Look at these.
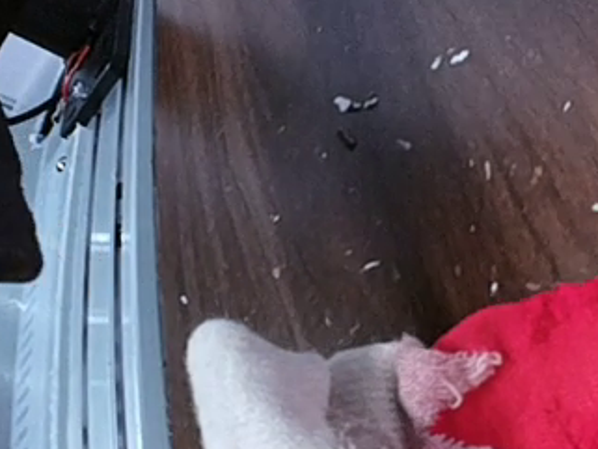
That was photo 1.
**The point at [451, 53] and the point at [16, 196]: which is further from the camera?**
the point at [451, 53]

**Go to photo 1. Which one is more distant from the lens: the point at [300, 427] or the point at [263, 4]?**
the point at [263, 4]

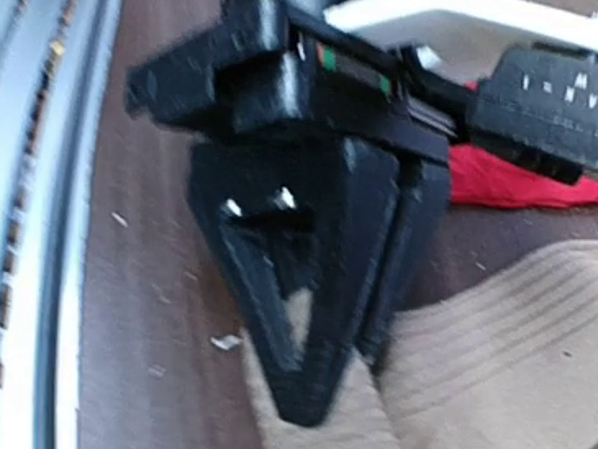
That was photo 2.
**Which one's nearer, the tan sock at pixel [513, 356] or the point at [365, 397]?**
the point at [365, 397]

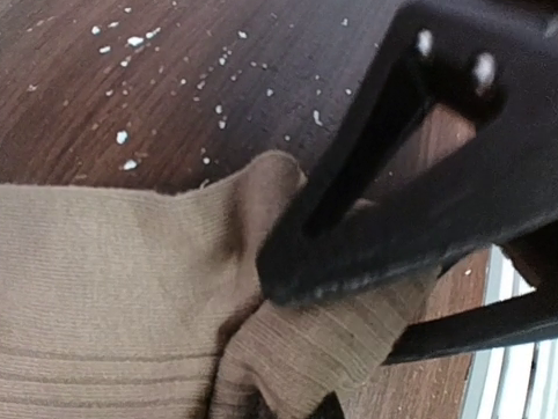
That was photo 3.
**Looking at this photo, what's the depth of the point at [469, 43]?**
2.4 inches

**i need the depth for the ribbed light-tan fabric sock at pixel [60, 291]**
3.5 inches

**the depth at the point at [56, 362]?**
3.3 inches

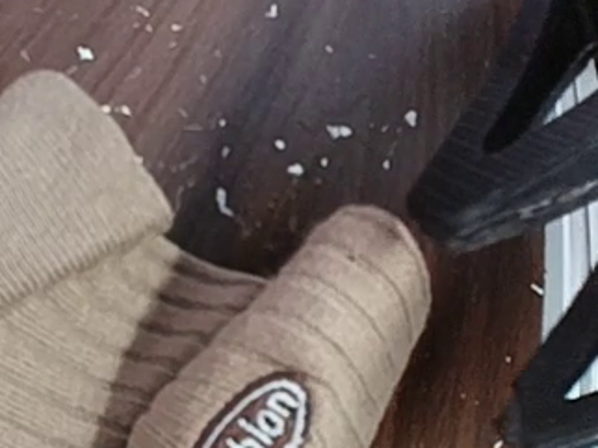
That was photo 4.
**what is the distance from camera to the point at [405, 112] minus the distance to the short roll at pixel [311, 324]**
3.8 inches

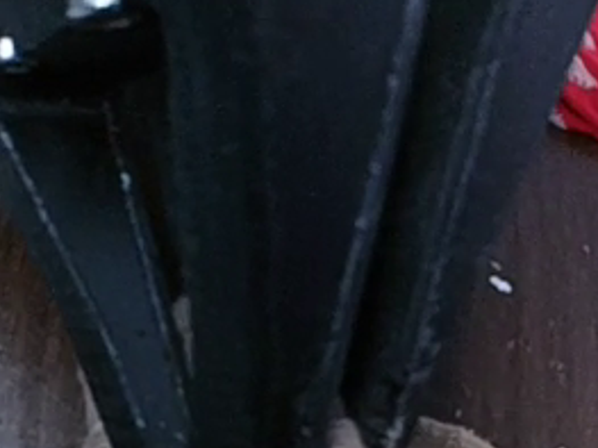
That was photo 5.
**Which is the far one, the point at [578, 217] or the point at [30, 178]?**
the point at [578, 217]

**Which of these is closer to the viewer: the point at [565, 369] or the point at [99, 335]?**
the point at [99, 335]

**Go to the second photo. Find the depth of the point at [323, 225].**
5.5 inches

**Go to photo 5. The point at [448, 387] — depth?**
5.3 inches

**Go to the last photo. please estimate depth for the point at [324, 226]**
2.4 inches

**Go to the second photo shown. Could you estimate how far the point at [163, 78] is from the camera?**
5.5 inches

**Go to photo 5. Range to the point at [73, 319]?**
3.2 inches

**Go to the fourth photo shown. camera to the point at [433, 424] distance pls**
5.8 inches

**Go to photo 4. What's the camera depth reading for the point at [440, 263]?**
6.7 inches

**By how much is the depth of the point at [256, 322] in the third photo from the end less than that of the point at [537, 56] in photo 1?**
0.8 inches

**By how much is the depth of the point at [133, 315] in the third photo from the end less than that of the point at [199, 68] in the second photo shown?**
1.4 inches

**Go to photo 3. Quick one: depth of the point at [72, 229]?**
3.7 inches

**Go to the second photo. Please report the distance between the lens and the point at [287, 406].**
6.0 inches

